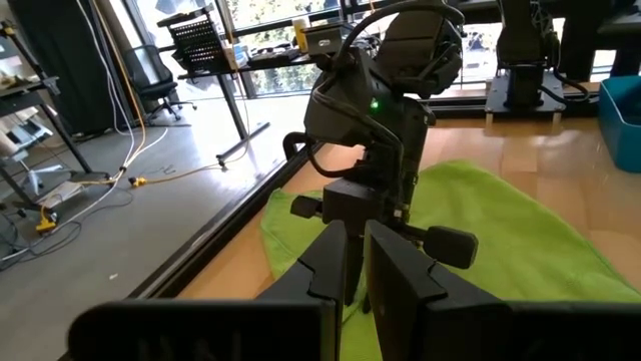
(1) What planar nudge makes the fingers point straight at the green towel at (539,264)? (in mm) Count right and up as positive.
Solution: [+211, -135]
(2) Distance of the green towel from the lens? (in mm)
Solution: 330
